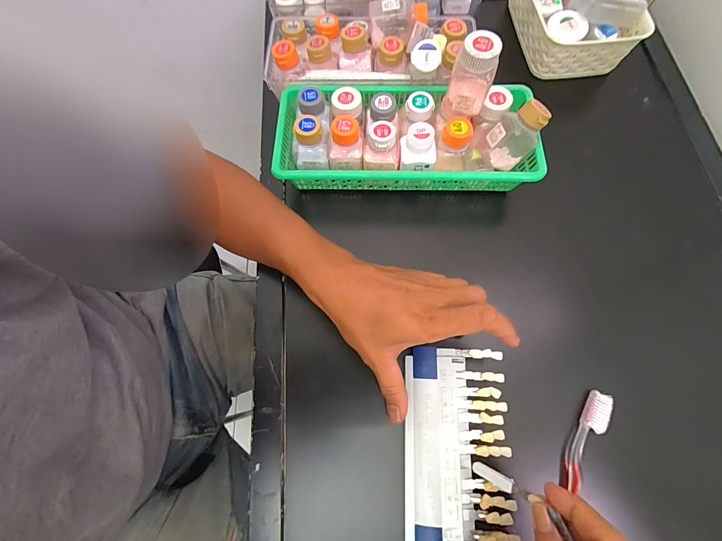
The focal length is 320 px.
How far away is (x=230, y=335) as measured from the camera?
463mm

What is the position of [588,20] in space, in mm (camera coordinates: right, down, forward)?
(300, -329, 421)

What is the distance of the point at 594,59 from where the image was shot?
1.432 feet

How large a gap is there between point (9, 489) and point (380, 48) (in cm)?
52.3

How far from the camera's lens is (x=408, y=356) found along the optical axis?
13.02 inches

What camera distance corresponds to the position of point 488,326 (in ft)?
0.84

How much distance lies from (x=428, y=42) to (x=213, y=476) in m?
0.62

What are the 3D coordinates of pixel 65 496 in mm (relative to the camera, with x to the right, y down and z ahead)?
(-229, 175, 247)

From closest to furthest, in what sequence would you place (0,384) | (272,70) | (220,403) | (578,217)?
(0,384)
(272,70)
(220,403)
(578,217)

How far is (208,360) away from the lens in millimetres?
459

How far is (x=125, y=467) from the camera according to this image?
1.001 ft

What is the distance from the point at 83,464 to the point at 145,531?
0.20m

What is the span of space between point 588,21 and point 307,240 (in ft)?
1.56

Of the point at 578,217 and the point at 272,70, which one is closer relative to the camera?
the point at 272,70

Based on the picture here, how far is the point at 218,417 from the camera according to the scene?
0.47 metres

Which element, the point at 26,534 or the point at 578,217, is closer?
the point at 26,534

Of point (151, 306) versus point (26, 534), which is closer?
point (26, 534)

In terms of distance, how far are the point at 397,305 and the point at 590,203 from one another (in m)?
0.53

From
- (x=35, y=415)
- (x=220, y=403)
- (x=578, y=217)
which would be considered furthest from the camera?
(x=578, y=217)

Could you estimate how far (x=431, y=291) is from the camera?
0.931 ft

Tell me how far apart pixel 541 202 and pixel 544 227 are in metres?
0.05

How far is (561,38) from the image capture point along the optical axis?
41.7 cm

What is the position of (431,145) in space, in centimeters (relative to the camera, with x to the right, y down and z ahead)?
(7.7, -13.8, 35.3)
